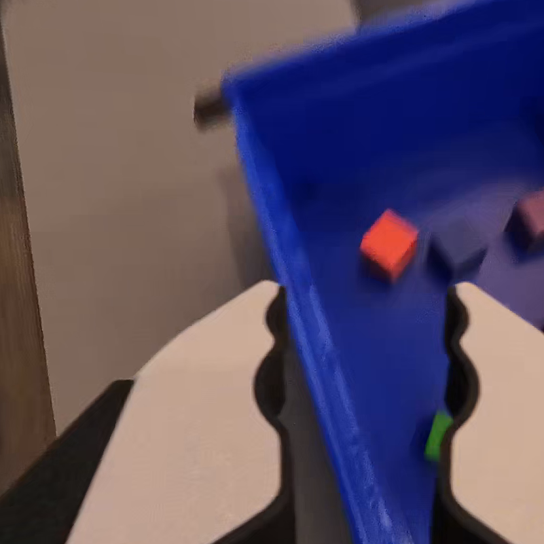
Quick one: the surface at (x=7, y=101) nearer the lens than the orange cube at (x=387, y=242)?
no
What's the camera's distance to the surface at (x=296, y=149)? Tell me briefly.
The distance from the camera to the surface at (x=296, y=149) is 0.331 m.
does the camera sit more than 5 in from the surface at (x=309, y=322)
yes
